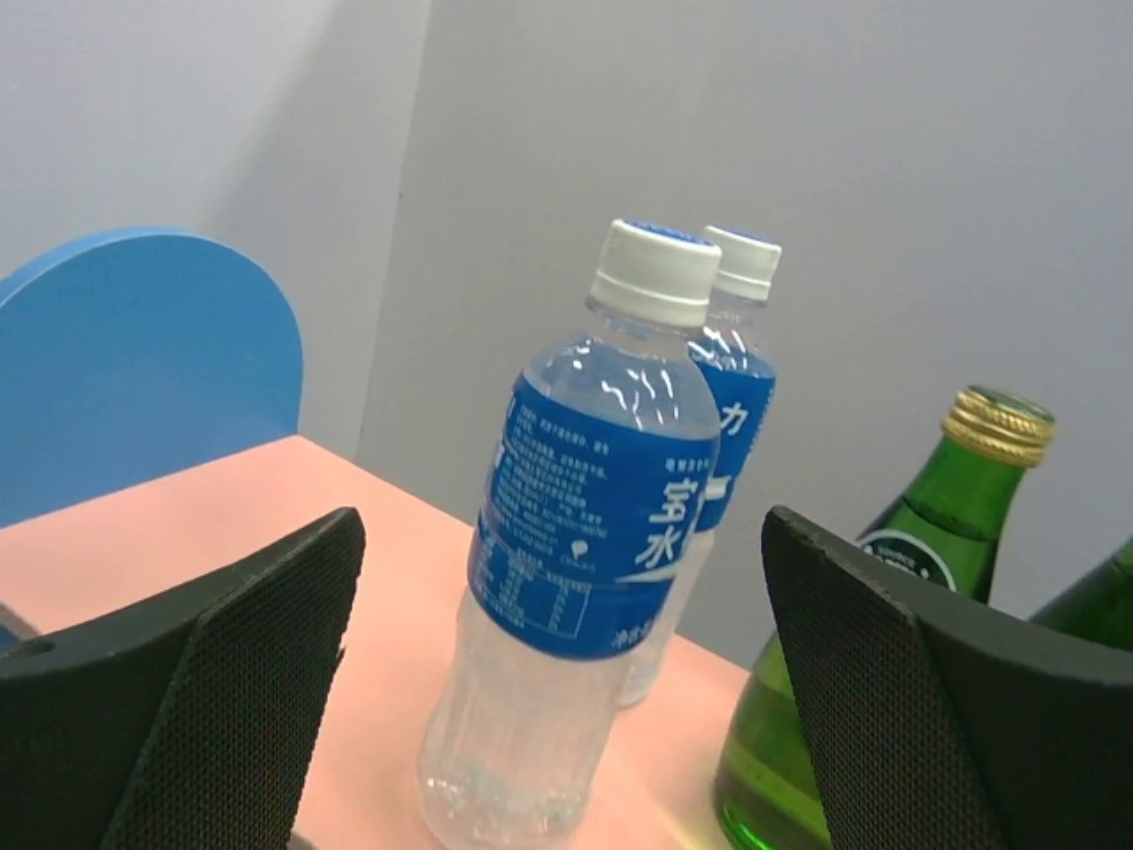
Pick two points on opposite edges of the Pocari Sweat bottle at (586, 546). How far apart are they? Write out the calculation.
Real size ≈ 5.7 cm
Edges: (478, 516), (673, 570)
Size in pixels = sqrt((673 - 478)^2 + (570 - 516)^2) = 202 px
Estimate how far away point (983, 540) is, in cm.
21.4
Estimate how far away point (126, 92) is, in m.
0.629
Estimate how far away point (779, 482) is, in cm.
60.1
